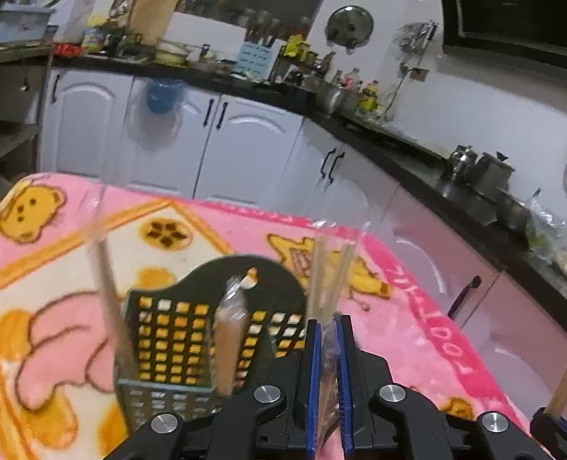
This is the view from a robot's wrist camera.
Assess if the dark green perforated utensil basket located at <175, 341> is at a larger distance from the camera than the surface at <492, 393>. (yes/no) No.
how far away is the surface at <545, 444> from the dark green perforated utensil basket located at <175, 341> 282 mm.
How far back from the lens is the surface at <356, 236>? 747 mm.
At what distance from the camera does the surface at <407, 188> appear? 797 mm.
Give me the range from the camera to the surface at <545, 444>. 120 mm.
depth check: the surface at <458, 259> beyond the surface at <111, 106>? (yes/no) No.
